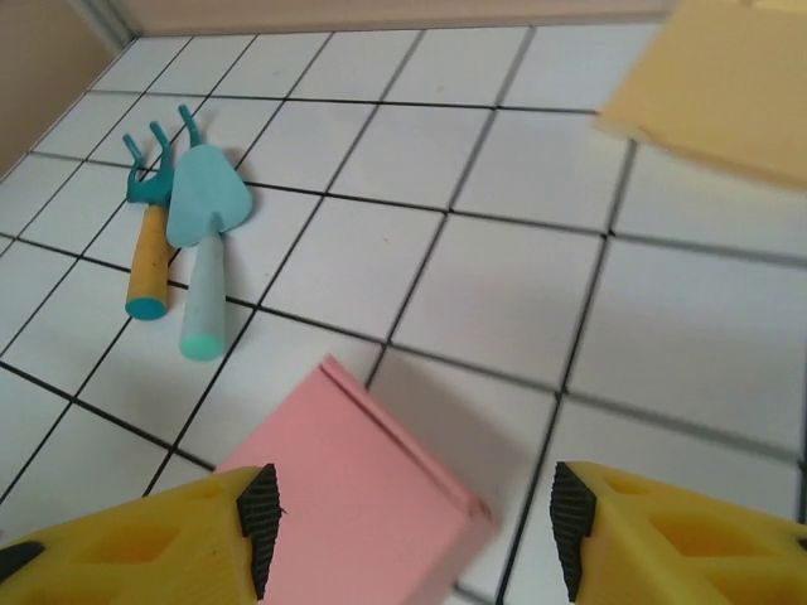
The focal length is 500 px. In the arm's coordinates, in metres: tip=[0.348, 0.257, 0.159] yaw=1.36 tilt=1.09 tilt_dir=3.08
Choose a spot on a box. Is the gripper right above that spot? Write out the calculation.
Box: at (353, 506)
Where the gripper would land: (511, 579)
Gap right in the image ≈ -0.056 m
Gap up in the image ≈ 0.025 m
Image right, in the arm's axes = (cos(yaw), sin(yaw)) = (cos(1.36), sin(1.36)) = (0.209, 0.978)
Image up, in the arm's axes = (-sin(yaw), cos(yaw)) = (-0.978, 0.209)
Move = gap right × image right + gap up × image up = -0.056 × (0.209, 0.978) + 0.025 × (-0.978, 0.209) = (-0.036, -0.050) m
New position = tip + move = (0.348, 0.257) + (-0.036, -0.050) = (0.312, 0.207) m
Length of the move = √((-0.036)² + (-0.050)²) = 0.062 m
Lined up (within 0.02 m)? 0.062 ≥ 0.02, so no
